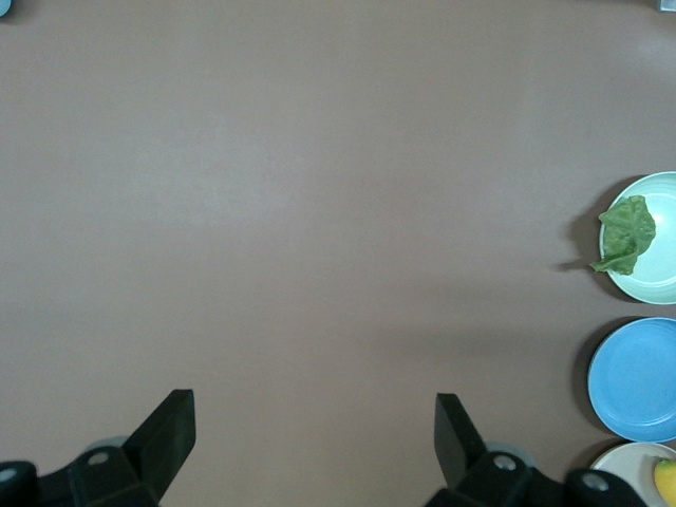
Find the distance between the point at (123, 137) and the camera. 24.4 inches
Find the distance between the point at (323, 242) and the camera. 24.8 inches
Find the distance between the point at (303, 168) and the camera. 24.4 inches
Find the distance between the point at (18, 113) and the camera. 24.2 inches
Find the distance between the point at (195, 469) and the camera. 25.8 inches
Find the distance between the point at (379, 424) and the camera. 25.6 inches
